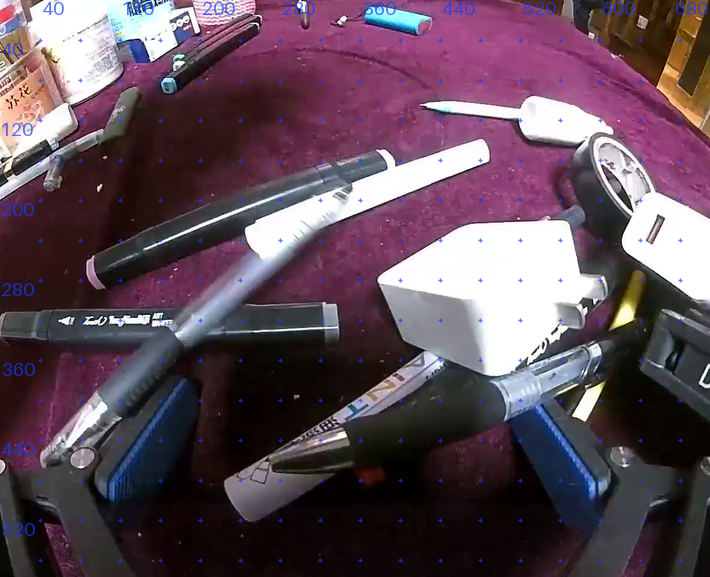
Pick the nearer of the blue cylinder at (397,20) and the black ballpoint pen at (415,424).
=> The nearer one is the black ballpoint pen.
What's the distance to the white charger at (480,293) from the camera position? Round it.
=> That's 3 in.
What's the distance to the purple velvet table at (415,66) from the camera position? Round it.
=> That's 10 in.
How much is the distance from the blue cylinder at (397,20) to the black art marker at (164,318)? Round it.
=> Estimated: 14 in.
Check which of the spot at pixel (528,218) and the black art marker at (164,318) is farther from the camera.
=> The spot at pixel (528,218) is further away.
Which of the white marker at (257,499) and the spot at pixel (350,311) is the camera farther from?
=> The spot at pixel (350,311) is more distant.
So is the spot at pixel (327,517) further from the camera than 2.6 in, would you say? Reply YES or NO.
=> YES
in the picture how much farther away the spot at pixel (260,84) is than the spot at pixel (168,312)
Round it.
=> Estimated 5 in.
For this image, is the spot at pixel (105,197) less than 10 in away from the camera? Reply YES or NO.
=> YES
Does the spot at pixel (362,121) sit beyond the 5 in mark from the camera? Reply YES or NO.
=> YES
